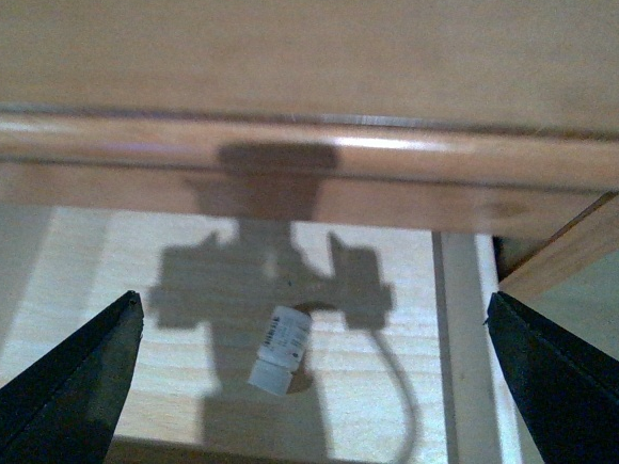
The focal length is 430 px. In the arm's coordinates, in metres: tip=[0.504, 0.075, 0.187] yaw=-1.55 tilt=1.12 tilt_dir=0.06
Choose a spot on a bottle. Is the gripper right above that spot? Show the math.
Bottle: at (280, 350)
Where the gripper would land: (312, 433)
Offset right in the picture ≈ -0.021 m
Offset up in the picture ≈ 0.051 m
Picture right, in the arm's axes = (cos(yaw), sin(yaw)) = (cos(-1.55), sin(-1.55)) = (0.021, -1.000)
Picture up, in the arm's axes = (-sin(yaw), cos(yaw)) = (1.000, 0.021)
Move = offset right × picture right + offset up × picture up = -0.021 × (0.021, -1.000) + 0.051 × (1.000, 0.021) = (0.051, 0.022) m
Target = tip + move = (0.504, 0.075) + (0.051, 0.022) = (0.555, 0.097) m
Length of the move = √(0.051² + 0.022²) = 0.056 m
Lined up (within 0.02 m)? 0.056 ≥ 0.02, so no
